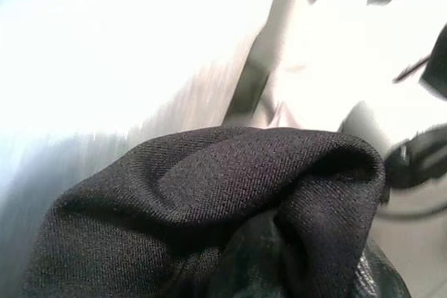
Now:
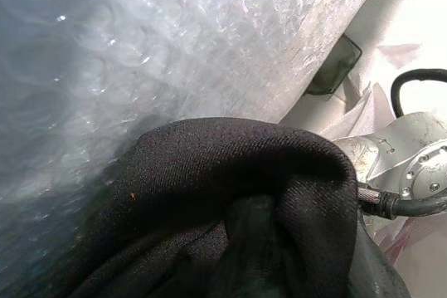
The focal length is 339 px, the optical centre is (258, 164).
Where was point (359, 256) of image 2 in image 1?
on the gripper
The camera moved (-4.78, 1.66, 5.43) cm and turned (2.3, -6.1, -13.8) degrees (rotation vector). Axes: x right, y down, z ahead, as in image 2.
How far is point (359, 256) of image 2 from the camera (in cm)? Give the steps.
Match in image 1: it moves with the camera, so can't triangulate
Depth by eye ≈ 6.1 cm
